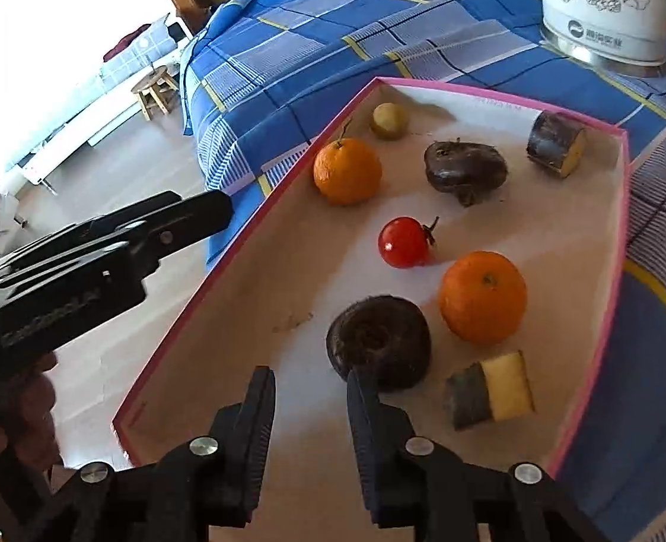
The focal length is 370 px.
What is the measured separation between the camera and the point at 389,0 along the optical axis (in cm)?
42.8

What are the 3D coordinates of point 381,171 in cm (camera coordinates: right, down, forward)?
(3.0, -6.0, 21.4)

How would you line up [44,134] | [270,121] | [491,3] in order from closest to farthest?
[270,121], [491,3], [44,134]

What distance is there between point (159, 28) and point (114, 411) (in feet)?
6.383

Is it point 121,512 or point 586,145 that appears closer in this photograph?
point 121,512

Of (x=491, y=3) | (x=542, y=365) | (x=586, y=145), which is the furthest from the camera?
(x=491, y=3)

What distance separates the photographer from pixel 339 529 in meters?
0.131

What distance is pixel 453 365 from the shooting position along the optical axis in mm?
156

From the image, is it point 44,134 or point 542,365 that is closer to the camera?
point 542,365

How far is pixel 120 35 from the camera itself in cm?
178.4

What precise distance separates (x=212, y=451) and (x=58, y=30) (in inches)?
114.18

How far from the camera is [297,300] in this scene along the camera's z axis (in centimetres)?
20.1

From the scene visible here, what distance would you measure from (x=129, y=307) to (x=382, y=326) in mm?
99

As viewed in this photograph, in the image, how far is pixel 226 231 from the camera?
0.895 feet

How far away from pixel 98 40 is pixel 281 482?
109.62 inches

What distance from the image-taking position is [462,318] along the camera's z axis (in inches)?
5.57

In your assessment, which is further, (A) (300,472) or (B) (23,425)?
(A) (300,472)

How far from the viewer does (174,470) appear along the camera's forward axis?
0.213ft

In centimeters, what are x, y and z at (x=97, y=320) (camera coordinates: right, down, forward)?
(-6.7, 1.4, 8.8)

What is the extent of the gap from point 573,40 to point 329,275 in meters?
0.329

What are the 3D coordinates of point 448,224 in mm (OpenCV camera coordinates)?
(65, -26, 197)

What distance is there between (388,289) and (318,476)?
9.9 centimetres

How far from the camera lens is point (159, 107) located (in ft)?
5.506
